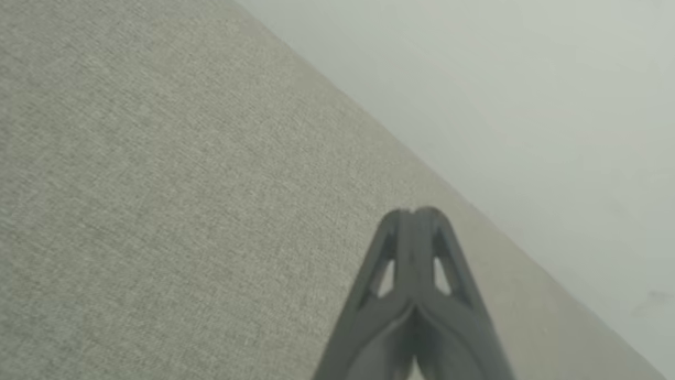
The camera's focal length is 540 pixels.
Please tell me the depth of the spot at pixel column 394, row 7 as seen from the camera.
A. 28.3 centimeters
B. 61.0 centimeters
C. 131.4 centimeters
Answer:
B
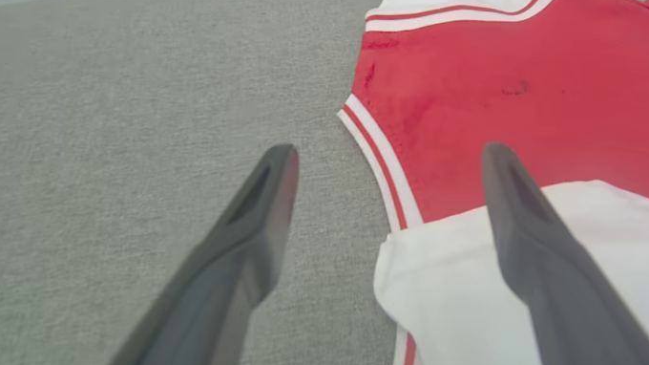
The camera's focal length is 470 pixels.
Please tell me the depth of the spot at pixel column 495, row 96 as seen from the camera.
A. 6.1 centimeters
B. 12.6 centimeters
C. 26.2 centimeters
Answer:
C
